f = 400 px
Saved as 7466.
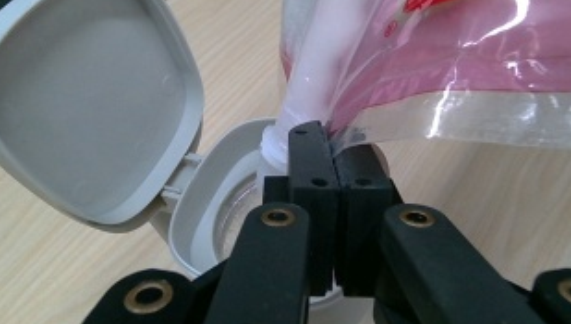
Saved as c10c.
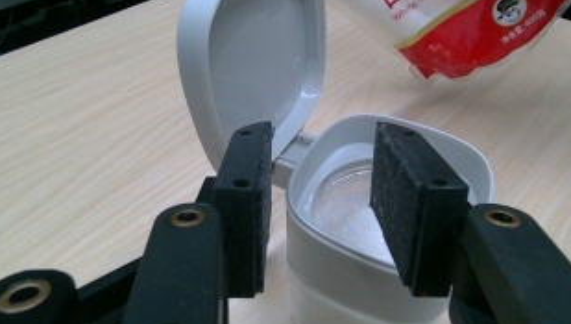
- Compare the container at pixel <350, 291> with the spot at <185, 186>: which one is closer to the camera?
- the container at pixel <350, 291>
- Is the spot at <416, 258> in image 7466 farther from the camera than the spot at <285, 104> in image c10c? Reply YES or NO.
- NO
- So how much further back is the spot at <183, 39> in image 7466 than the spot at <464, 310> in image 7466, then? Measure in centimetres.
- 10.2 centimetres
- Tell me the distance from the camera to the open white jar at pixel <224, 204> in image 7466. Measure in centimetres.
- 17.0 centimetres
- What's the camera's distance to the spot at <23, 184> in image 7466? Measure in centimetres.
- 11.4 centimetres
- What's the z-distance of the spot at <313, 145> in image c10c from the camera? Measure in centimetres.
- 16.8 centimetres
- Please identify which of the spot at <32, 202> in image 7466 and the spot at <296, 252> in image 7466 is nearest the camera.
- the spot at <296, 252> in image 7466
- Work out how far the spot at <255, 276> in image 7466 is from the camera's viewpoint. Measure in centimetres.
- 6.2 centimetres
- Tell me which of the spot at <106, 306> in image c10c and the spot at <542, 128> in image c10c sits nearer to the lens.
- the spot at <106, 306> in image c10c
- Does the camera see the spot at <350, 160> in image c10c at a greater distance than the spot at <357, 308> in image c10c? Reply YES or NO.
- YES
